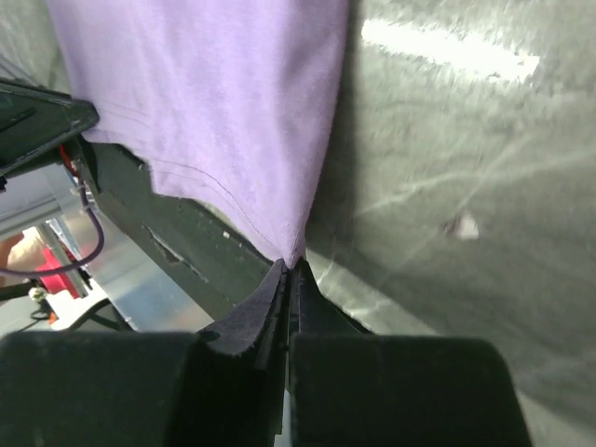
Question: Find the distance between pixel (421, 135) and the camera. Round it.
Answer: 10cm

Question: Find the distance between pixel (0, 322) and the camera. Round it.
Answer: 233cm

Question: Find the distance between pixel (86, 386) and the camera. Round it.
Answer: 3cm

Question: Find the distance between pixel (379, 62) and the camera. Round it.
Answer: 10cm

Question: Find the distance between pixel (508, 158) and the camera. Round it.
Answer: 9cm

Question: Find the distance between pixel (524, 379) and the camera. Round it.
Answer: 11cm

